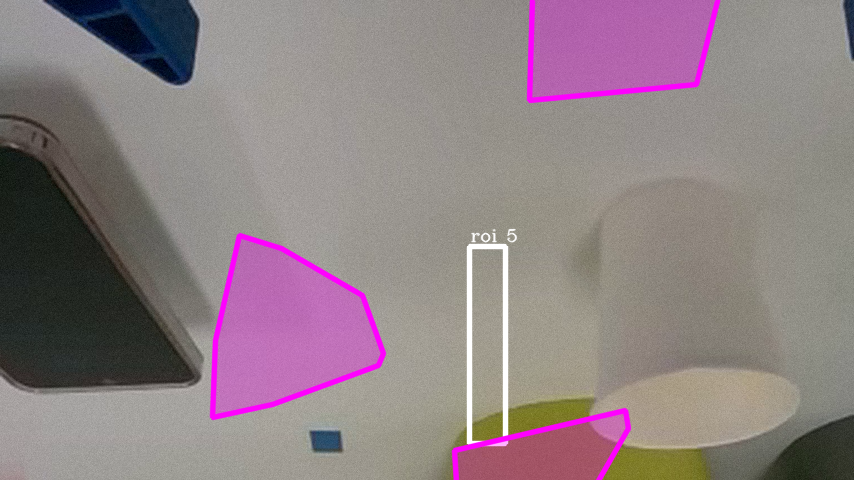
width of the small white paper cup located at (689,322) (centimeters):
6.0
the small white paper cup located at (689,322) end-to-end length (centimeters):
10.0
